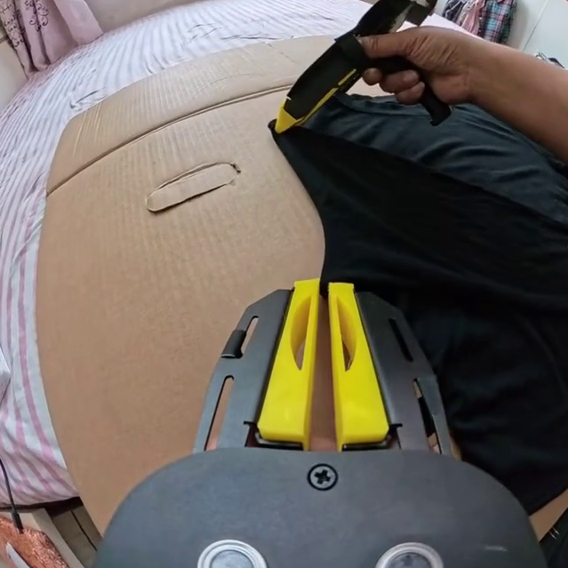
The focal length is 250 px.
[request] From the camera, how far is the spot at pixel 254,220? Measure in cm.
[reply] 27.8 cm
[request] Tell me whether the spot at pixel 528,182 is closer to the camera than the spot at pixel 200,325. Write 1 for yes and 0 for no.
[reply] 0
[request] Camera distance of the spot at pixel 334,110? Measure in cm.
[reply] 34.2 cm
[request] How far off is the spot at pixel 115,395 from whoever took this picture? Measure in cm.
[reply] 21.5 cm
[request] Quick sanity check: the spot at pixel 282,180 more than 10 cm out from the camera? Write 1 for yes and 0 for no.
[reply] 1
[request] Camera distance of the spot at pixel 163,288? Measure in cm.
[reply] 25.3 cm
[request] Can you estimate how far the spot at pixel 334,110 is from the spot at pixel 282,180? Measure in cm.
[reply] 17.6 cm
